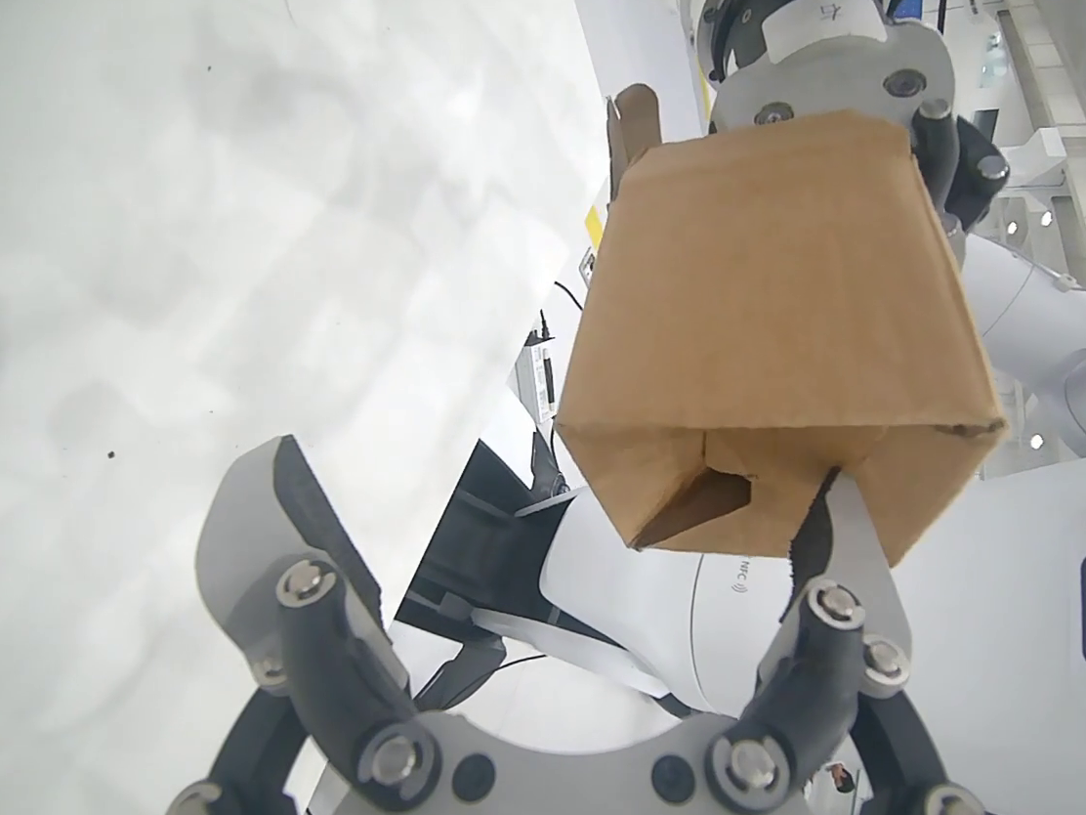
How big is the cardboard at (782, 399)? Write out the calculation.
True size ≈ 12.7 cm
Endpoints: (764, 555), (817, 116)
Size in pixels = √((817 − 764)² + (555 − 116)²) = 442 px
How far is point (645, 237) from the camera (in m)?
0.12
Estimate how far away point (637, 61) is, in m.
1.94
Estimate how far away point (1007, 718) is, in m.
0.24
